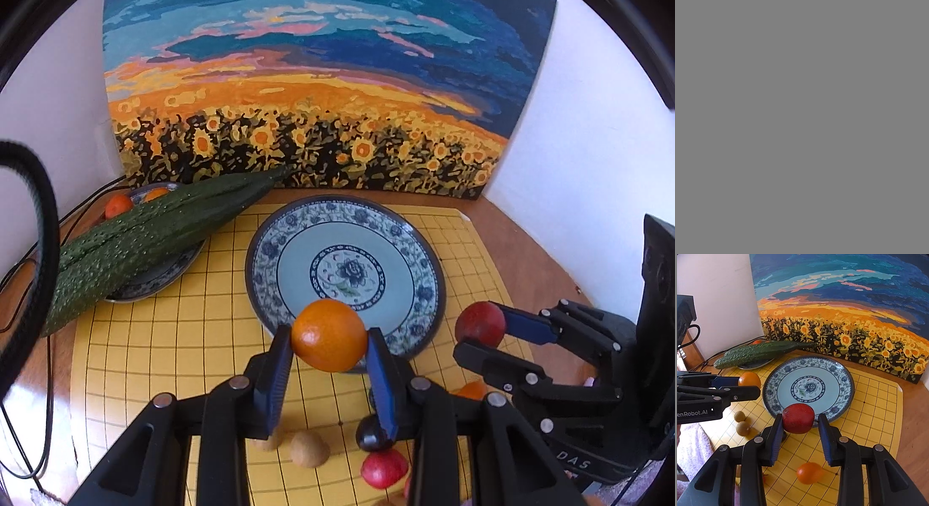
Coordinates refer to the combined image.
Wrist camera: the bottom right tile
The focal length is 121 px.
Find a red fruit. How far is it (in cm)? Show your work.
Pixel: (798, 418)
Edges: (782, 418), (814, 418)
Size in pixels = 814 - 782 = 32 px
Real size ≈ 2.9 cm
Distance = focal length × real size / size in pixels = 121 × 2.9 / 32 = 11.0 cm
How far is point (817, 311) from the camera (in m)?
0.241
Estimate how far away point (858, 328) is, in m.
0.219
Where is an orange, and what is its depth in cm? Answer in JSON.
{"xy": [749, 379], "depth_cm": 15.4}
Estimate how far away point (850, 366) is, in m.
0.277
